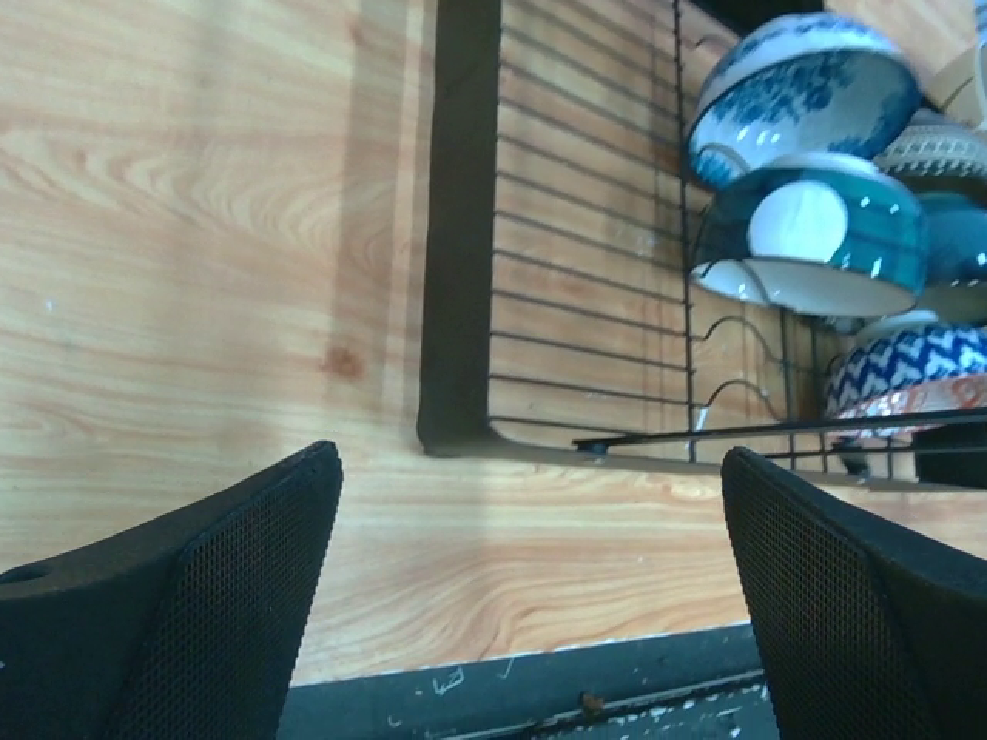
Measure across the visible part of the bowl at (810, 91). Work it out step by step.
Actual size ≈ 10.6 cm
Edges: (697, 113), (909, 70)
Size in the image = sqrt((909 - 697)^2 + (113 - 70)^2) = 216 px
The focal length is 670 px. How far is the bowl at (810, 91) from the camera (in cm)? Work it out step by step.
Depth = focal length * actual size / size in the image = 670 * 10.6 / 216 = 32.9 cm
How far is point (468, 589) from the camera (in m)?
0.275
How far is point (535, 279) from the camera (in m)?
0.320
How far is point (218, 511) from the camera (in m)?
0.101
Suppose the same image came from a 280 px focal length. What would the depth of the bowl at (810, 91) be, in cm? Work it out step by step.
Depth = focal length * actual size / size in the image = 280 * 10.6 / 216 = 13.7 cm
